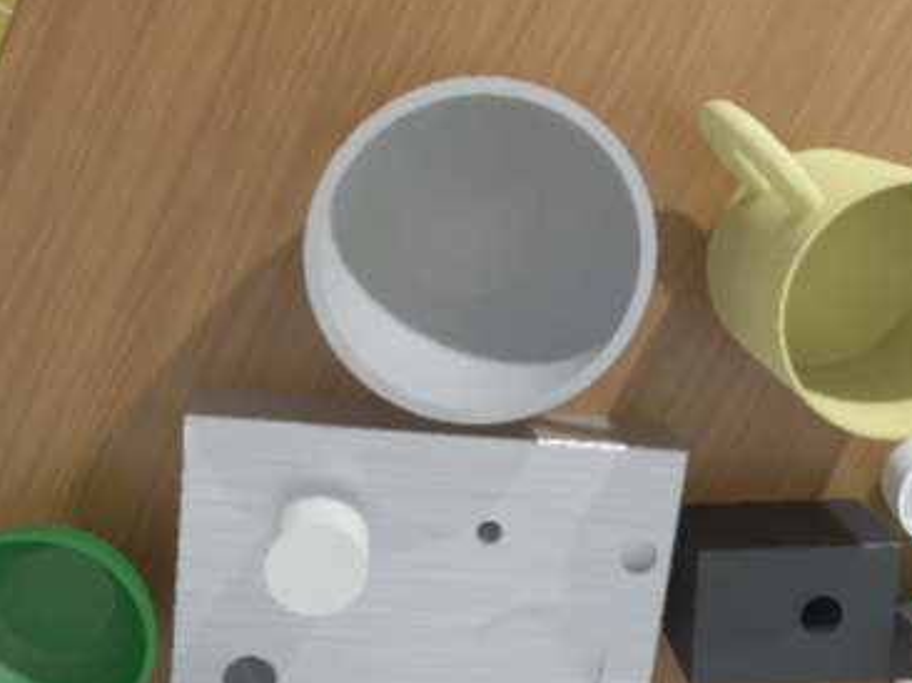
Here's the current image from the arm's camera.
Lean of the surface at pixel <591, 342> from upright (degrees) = 7
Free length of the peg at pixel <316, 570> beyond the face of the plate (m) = 0.026
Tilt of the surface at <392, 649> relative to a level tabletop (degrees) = 0
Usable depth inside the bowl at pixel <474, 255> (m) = 0.047
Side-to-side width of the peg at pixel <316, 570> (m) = 0.032
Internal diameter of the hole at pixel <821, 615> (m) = 0.015
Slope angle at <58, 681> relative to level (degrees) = 51
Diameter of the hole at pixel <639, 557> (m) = 0.013
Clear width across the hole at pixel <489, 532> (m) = 0.009
